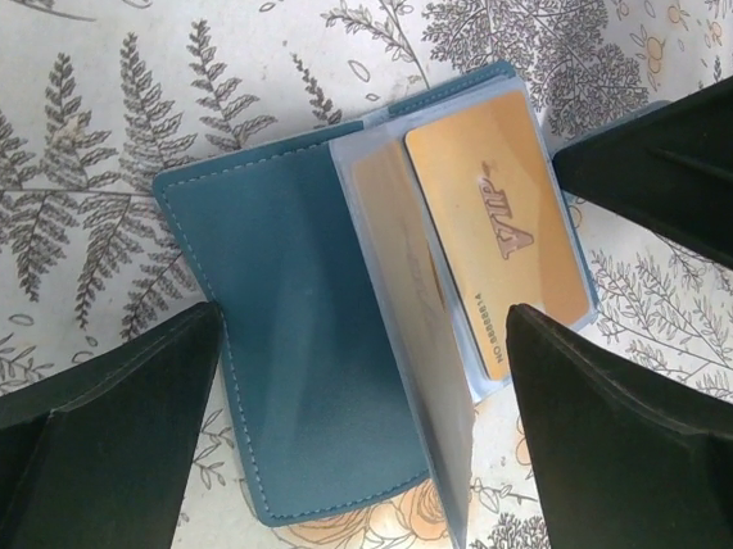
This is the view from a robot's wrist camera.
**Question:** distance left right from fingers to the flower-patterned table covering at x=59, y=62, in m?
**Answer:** left: 0.077 m

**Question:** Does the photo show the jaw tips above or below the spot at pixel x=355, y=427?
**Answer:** above

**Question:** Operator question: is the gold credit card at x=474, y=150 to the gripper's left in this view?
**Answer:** no

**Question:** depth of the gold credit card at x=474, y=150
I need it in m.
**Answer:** approx. 0.178 m

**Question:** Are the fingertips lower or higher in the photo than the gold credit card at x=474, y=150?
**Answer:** lower

